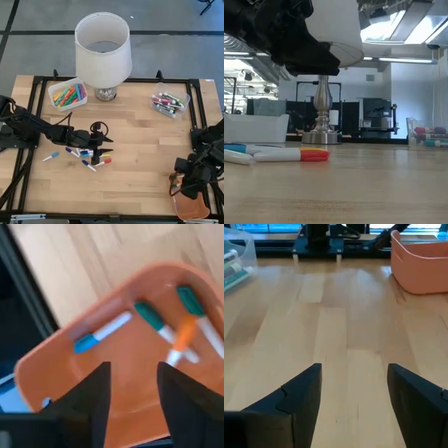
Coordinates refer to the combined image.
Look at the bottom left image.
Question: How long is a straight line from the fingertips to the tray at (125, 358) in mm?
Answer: 136

